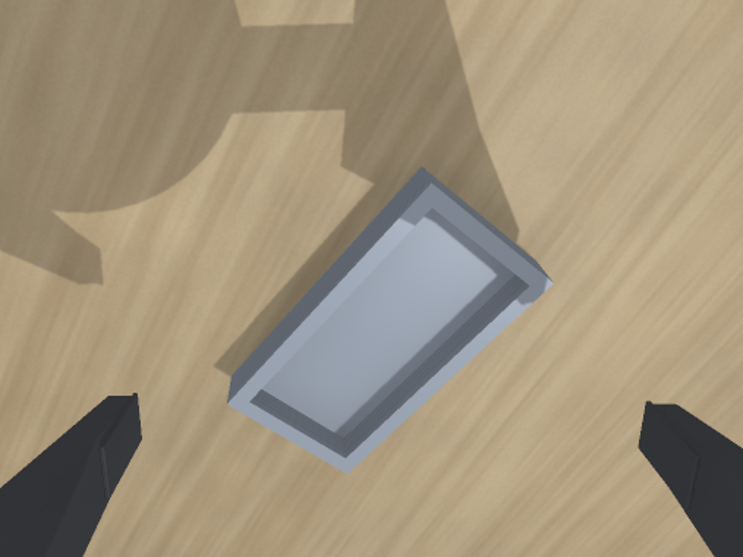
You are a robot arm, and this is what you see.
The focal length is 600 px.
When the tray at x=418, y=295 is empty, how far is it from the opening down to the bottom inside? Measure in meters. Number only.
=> 0.008
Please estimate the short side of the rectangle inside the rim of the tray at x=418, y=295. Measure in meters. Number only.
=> 0.034
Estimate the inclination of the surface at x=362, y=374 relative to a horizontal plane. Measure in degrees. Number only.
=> 0
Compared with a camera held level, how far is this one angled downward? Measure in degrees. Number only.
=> 60
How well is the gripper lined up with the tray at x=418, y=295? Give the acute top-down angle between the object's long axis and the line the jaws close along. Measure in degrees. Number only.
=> 51
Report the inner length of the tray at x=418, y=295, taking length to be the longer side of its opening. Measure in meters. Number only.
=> 0.072
